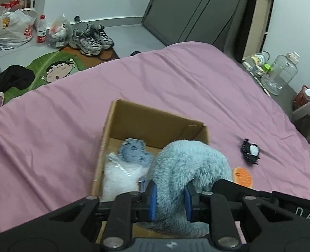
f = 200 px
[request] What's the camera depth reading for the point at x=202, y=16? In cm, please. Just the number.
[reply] 121.3
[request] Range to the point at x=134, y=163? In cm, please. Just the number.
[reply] 30.5
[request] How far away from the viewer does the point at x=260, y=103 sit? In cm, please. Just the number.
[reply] 59.9
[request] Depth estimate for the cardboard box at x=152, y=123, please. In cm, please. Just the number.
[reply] 31.1
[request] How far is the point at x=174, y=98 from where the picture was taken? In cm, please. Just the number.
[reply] 45.5
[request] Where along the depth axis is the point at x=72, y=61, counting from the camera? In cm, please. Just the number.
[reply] 104.4
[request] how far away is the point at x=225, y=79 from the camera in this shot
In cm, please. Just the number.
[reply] 59.6
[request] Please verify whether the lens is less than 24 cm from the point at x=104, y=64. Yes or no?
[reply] No
